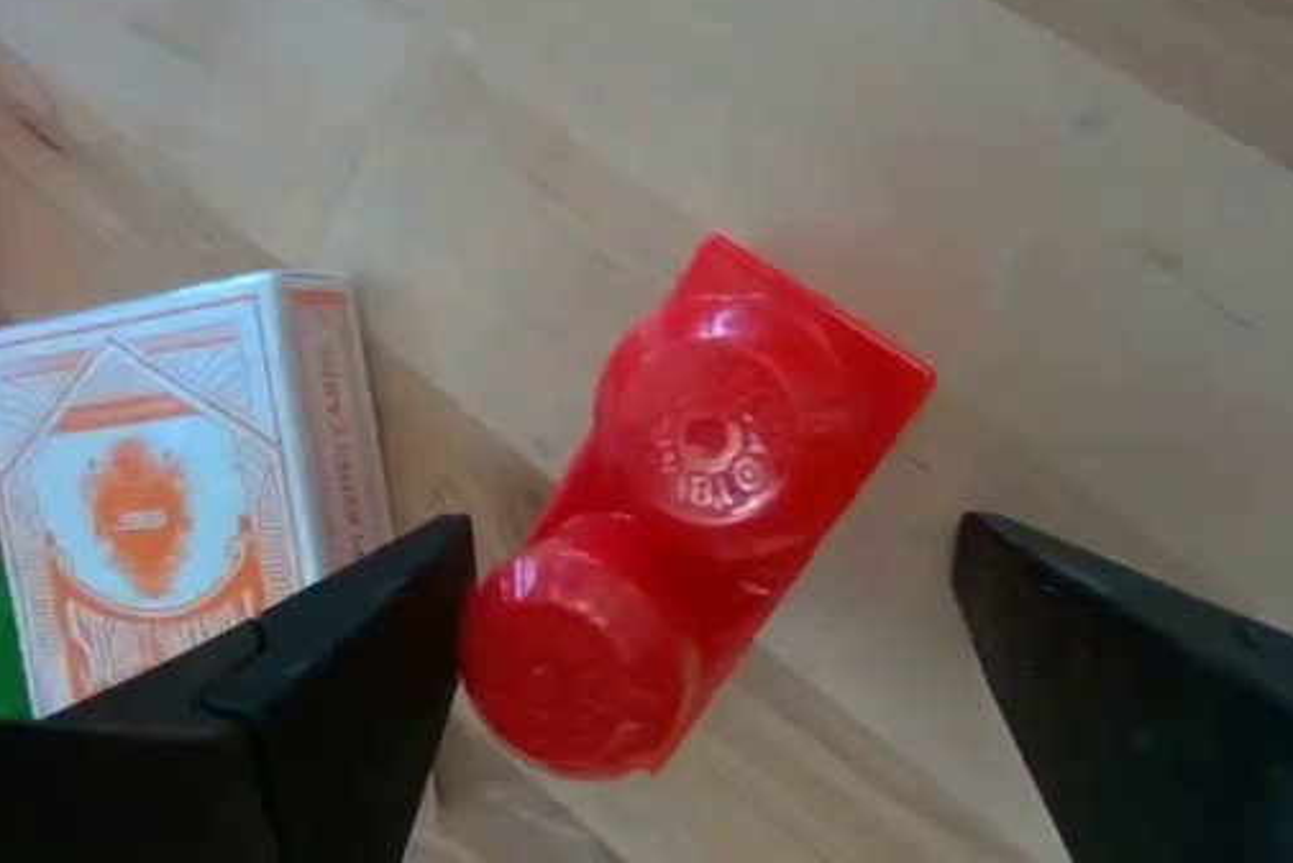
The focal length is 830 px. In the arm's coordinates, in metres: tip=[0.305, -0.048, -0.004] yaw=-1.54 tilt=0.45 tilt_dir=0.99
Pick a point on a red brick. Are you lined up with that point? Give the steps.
Red brick: pixel (690, 518)
Spot straight below the gripper: (732, 554)
Gap right in the image ≈ 0.001 m
Gap up in the image ≈ 0.010 m
Image right, in the arm's axes = (cos(yaw), sin(yaw)) = (cos(-1.54), sin(-1.54)) = (0.031, -1.000)
Image up, in the arm's axes = (-sin(yaw), cos(yaw)) = (1.000, 0.031)
Move = gap right · image right + gap up · image up = 0.001 · (0.031, -1.000) + 0.010 · (1.000, 0.031) = (0.010, -0.001) m
New position = tip + move = (0.305, -0.048) + (0.010, -0.001) = (0.315, -0.049) m
Length of the move = √(0.010² + (-0.001)²) = 0.010 m
Lined up (within 0.02 m)? 0.010 < 0.02, so yes
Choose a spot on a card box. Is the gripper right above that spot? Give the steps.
Card box: pixel (167, 482)
Spot straight below the gripper: (732, 554)
Gap right in the image ≈ -0.087 m
Gap up in the image ≈ 0.007 m
Image right, in the arm's axes = (cos(yaw), sin(yaw)) = (cos(-1.54), sin(-1.54)) = (0.031, -1.000)
Image up, in the arm's axes = (-sin(yaw), cos(yaw)) = (1.000, 0.031)
Move = gap right · image right + gap up · image up = -0.087 · (0.031, -1.000) + 0.007 · (1.000, 0.031) = (0.004, 0.087) m
New position = tip + move = (0.305, -0.048) + (0.004, 0.087) = (0.309, 0.039) m
Length of the move = √(0.004² + 0.087²) = 0.087 m
Lined up (within 0.02 m)? 0.087 ≥ 0.02, so no
